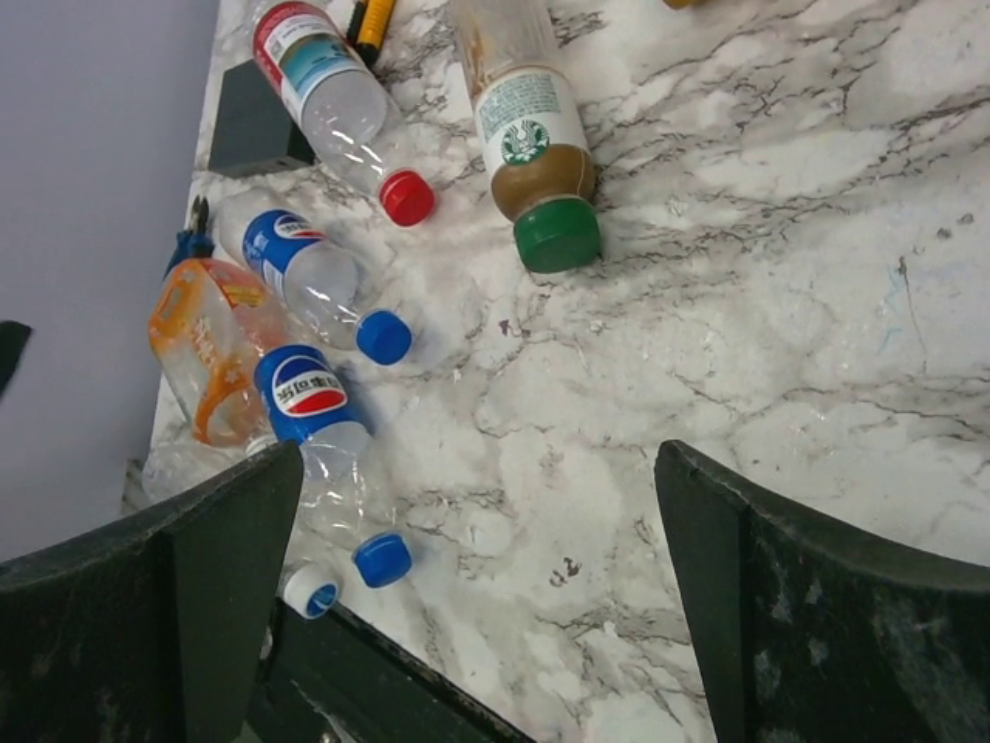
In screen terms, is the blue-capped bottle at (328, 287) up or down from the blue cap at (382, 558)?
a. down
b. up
b
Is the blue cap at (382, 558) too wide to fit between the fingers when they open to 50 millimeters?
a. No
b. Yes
a
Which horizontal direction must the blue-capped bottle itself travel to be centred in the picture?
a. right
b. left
a
